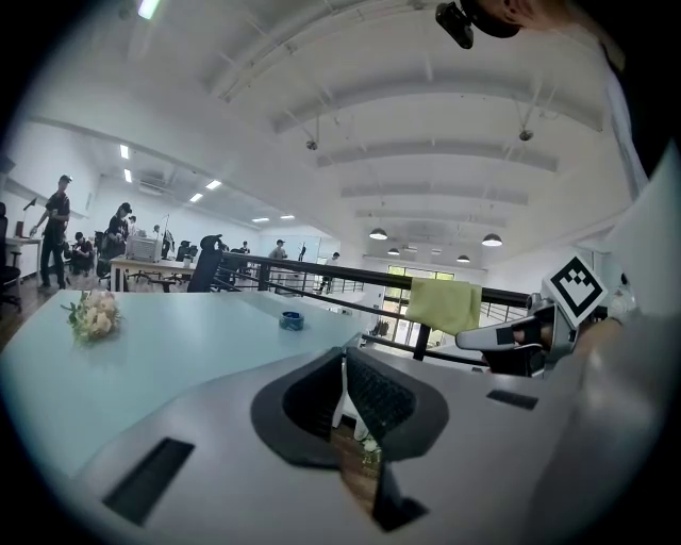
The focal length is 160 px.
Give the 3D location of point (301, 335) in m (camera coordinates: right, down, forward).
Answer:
(-0.129, 0.214, 0.507)

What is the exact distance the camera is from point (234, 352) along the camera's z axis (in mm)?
324

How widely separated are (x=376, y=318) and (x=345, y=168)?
666.4 cm

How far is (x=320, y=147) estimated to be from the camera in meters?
3.17

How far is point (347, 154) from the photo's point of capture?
3318mm

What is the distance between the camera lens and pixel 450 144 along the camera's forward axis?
7.639 feet

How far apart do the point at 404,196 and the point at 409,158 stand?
4.610 ft

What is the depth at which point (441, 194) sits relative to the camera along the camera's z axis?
12.201 feet

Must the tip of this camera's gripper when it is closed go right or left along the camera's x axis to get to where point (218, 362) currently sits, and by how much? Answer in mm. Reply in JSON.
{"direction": "left", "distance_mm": 269}

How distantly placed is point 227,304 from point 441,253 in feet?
22.11

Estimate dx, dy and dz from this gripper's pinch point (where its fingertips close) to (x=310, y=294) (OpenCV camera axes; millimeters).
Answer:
(-231, 112, 1051)

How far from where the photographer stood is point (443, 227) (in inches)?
200.73

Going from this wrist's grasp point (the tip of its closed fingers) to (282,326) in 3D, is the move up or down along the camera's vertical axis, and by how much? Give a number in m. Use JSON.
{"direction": "down", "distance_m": 0.139}

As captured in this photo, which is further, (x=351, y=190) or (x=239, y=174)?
(x=351, y=190)

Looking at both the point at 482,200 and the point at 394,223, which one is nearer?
the point at 482,200

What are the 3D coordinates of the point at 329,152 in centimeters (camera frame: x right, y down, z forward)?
(-26.9, -286.4, 334.6)

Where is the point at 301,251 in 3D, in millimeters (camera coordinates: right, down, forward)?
(-1165, -602, 4723)

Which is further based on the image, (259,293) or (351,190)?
(351,190)

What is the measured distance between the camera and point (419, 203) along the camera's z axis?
4560 mm

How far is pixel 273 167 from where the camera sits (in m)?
2.80

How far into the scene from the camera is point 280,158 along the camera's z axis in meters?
2.87

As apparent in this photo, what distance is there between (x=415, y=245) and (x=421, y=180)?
2.71m

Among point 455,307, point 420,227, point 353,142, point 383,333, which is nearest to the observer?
point 455,307

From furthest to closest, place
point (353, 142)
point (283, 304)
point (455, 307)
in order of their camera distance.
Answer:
point (353, 142), point (283, 304), point (455, 307)

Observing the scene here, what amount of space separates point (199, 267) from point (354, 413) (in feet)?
5.76

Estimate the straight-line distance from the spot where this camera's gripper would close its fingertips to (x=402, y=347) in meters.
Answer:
0.93

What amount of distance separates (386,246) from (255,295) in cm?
591.8
